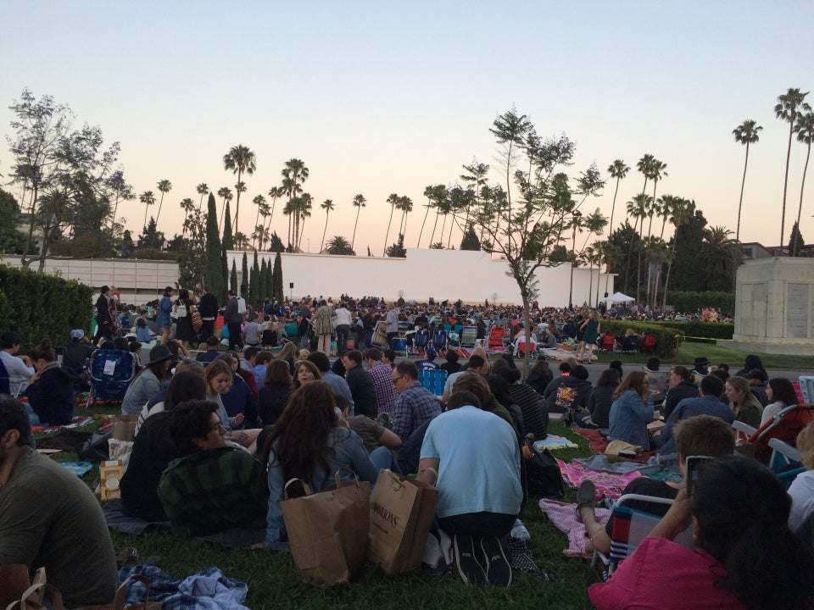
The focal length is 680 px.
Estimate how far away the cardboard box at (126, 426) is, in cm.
609.4
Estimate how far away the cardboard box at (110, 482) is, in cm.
550.0
